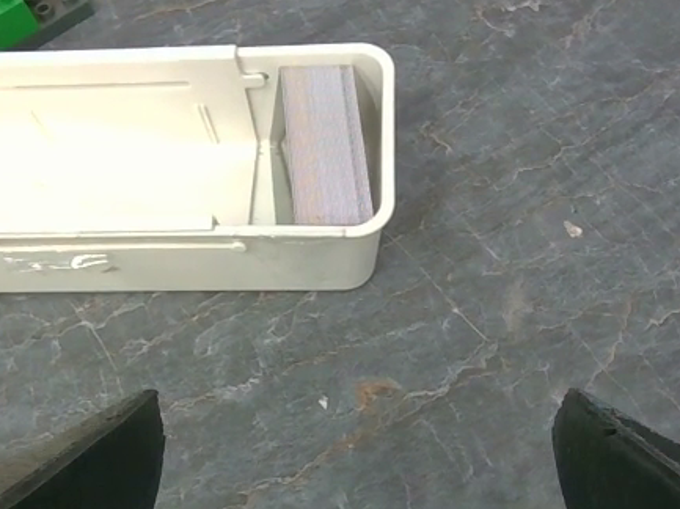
(1) Quick check: fingertips to the white tray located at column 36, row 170, along the approach axis, how far? Answer in centimeters. Digits only.
Solution: 20.0
(2) distance left right from fingers to the white tray? Answer in centimeters.
Solution: 16.7 to the left
